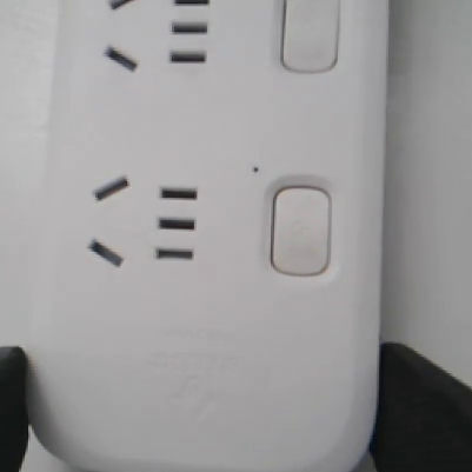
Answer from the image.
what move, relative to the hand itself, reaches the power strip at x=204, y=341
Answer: 0.000 m to the right, 0.017 m up, 0.003 m back.
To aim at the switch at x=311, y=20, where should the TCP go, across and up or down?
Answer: 0.022 m to the right, 0.075 m up.
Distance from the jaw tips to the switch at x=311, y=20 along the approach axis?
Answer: 0.029 m.
